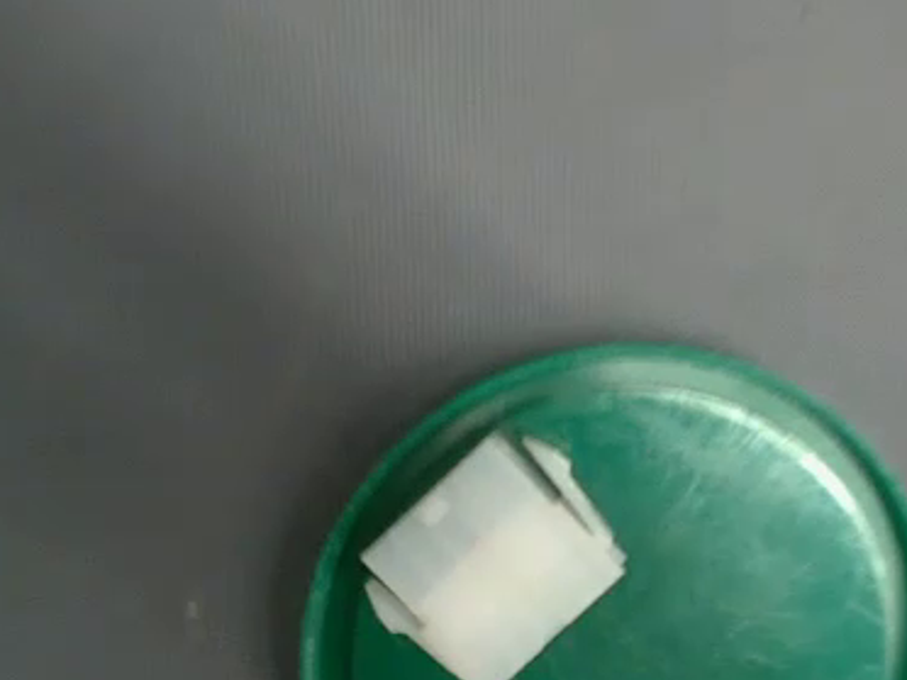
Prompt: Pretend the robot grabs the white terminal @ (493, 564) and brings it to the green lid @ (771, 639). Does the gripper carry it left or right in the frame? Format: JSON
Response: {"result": "right"}

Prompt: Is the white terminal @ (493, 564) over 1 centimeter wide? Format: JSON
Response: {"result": true}

